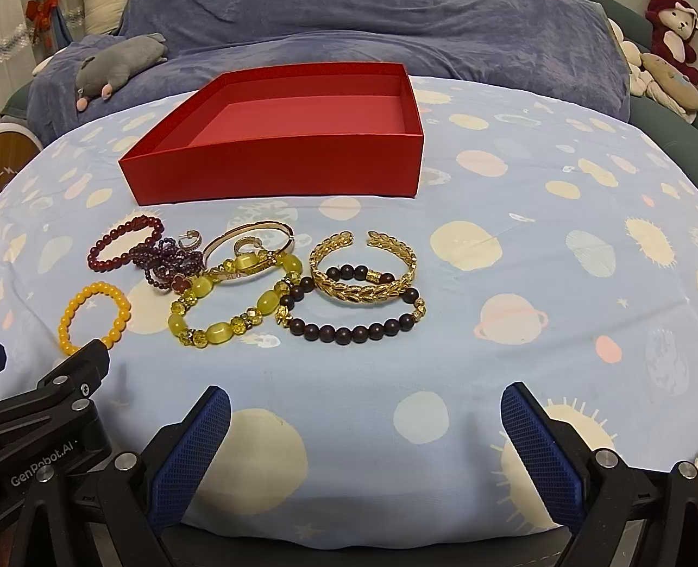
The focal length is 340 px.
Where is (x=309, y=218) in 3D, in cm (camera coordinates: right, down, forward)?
(-2.7, -4.4, 22.4)

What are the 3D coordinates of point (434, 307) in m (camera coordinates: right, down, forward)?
(0.045, 0.013, 0.174)

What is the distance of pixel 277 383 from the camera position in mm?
149

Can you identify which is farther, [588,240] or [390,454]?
[588,240]

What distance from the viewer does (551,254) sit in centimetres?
19.8

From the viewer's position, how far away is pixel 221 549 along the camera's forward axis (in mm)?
100

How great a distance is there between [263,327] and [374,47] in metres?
0.971

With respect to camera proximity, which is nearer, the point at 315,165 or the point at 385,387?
the point at 385,387

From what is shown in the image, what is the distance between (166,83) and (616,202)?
3.796ft

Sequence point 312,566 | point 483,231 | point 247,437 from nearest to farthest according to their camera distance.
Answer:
point 312,566, point 247,437, point 483,231

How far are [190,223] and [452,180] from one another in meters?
0.206

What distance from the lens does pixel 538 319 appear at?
16.5 cm

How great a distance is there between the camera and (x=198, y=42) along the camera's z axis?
3.547ft

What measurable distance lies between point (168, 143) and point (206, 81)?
752mm

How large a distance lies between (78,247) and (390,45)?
96.3 cm

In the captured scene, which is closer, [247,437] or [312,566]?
[312,566]

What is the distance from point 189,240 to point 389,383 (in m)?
0.168

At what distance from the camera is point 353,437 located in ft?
0.432

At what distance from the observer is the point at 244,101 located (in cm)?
39.7

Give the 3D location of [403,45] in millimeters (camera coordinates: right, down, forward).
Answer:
(152, -721, 821)

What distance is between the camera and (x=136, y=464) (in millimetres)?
63

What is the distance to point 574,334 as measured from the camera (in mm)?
156

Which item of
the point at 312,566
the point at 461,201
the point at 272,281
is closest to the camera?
the point at 312,566
